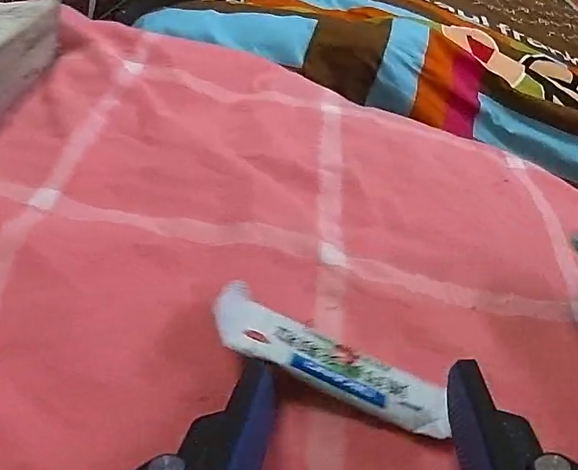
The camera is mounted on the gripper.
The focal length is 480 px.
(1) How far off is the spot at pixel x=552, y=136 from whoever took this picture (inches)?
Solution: Roughly 18.9 in from the viewpoint.
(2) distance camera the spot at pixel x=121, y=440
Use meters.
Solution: Approximately 0.104 m.
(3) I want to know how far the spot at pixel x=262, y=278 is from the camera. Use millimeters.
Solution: 149 mm.
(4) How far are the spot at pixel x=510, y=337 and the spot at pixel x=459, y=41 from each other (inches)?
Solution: Just about 18.7 in.
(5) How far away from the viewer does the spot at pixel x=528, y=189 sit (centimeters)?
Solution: It's roughly 21.7 cm from the lens.
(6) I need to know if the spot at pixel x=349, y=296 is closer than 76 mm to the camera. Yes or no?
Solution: no
